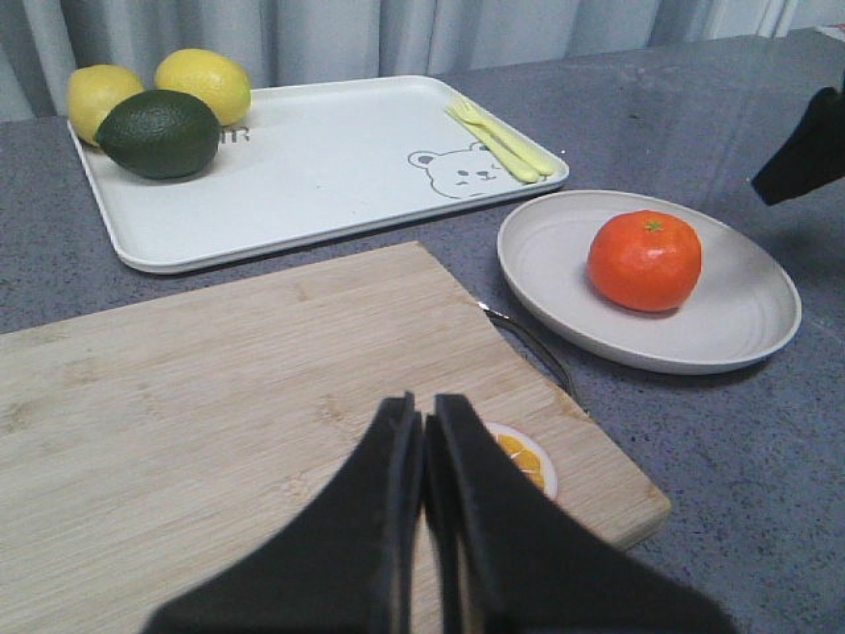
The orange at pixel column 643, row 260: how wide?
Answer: about 7.0 cm
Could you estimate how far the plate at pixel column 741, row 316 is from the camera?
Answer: about 44.0 cm
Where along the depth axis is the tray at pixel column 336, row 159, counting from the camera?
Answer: about 57.3 cm
